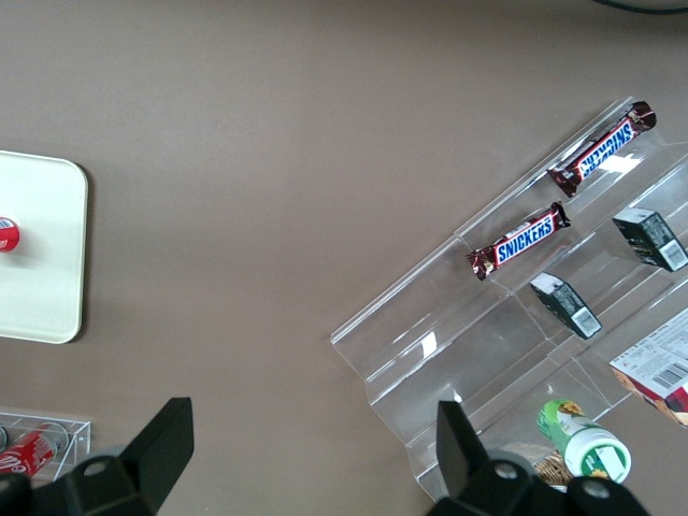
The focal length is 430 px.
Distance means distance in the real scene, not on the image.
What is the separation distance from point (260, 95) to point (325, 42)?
10.9 cm

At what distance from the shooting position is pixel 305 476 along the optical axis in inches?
25.43

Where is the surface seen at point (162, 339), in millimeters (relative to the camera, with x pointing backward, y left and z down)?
(-621, 272, 122)

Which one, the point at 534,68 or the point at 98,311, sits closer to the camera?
the point at 534,68

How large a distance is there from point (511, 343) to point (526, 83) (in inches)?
14.14

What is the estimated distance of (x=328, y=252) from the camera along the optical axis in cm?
60.3

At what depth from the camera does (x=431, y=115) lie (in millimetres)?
577

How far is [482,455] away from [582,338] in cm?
42.8

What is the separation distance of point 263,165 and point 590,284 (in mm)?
483

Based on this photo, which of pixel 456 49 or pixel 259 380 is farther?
pixel 259 380

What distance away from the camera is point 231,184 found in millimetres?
593

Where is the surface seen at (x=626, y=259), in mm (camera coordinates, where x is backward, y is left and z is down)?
(-588, -377, 7)

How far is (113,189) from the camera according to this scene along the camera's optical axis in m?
0.596

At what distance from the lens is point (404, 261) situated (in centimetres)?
60.4

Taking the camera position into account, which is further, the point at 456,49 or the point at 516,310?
the point at 516,310

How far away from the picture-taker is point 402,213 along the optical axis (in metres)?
0.596

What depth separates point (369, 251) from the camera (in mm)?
603

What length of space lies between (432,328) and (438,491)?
0.214 meters

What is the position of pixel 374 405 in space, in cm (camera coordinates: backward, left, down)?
(-59.3, -3.3, 21.0)

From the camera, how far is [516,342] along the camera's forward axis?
0.614 metres

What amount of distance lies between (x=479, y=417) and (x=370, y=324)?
20.5 cm
